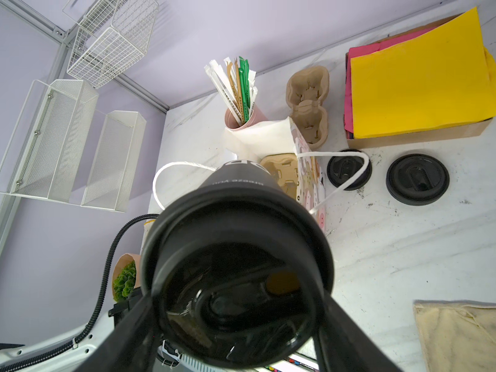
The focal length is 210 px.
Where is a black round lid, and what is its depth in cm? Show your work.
Location: (418, 180)
Edge pixels: (415, 205), (420, 154)
Apparent span = √((420 - 415)² + (205 - 154)²) = 51 px
True span ≈ 8.9 cm
Distance = focal length · true span / apparent span = 210 · 8.9 / 51 = 36.6 cm
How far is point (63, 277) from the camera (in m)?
0.641
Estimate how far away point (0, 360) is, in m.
0.327
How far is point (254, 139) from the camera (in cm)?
34.3
